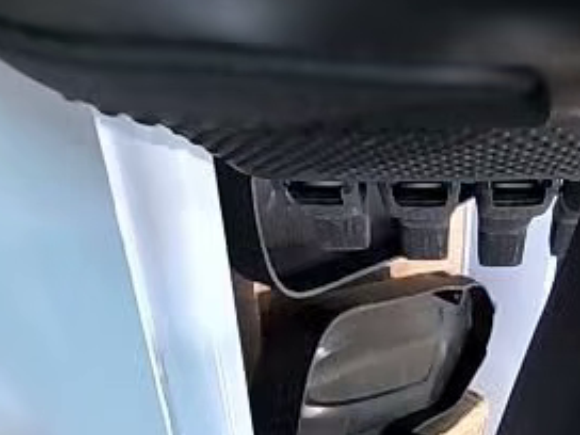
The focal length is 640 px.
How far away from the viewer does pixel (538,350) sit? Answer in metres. 0.066 m
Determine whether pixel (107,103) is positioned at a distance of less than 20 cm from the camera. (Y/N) Y
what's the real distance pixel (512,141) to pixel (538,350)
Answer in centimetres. 3.0 cm
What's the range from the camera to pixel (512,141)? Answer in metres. 0.083 m
